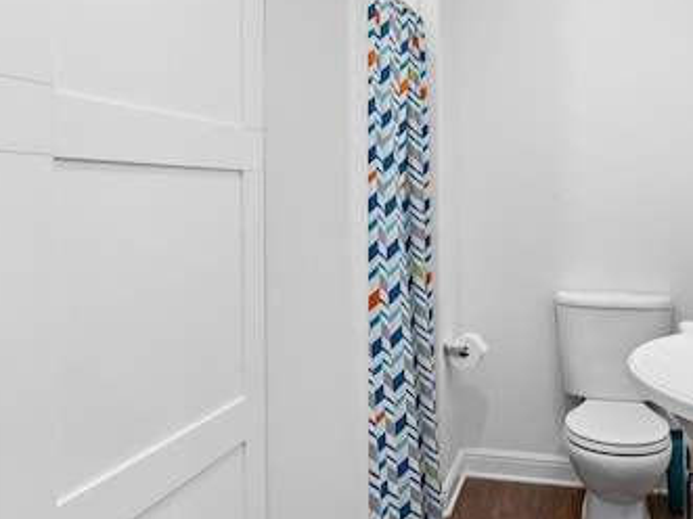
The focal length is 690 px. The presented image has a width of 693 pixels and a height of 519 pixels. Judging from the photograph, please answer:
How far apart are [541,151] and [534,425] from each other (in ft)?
3.58

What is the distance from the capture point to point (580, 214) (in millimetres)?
2602

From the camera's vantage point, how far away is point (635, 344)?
7.90ft

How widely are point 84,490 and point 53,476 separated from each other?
0.09m

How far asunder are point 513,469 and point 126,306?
80.5 inches

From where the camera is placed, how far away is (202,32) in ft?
4.34

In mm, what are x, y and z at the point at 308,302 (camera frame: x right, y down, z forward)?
(-76, 91, 1558)

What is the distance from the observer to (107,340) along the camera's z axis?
111 centimetres

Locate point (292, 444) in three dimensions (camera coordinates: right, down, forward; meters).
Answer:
(-0.11, 0.41, 1.60)

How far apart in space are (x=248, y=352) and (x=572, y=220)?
5.17 feet

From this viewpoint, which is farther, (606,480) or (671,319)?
(671,319)

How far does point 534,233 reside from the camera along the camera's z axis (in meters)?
2.67

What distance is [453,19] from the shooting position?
2573 millimetres

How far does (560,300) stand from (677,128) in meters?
0.79

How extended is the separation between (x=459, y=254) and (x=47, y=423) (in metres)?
1.96

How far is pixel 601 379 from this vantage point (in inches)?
96.4

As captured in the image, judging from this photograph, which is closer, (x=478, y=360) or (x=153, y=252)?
(x=153, y=252)

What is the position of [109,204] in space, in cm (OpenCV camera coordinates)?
(-35, -9, 111)

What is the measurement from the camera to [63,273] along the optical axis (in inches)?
40.1

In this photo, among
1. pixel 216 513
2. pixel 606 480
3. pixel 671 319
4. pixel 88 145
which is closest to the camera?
pixel 88 145

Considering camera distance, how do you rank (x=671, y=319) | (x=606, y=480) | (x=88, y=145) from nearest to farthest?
(x=88, y=145) < (x=606, y=480) < (x=671, y=319)

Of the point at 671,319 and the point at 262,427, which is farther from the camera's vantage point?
the point at 671,319

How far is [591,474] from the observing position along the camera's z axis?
2.08m
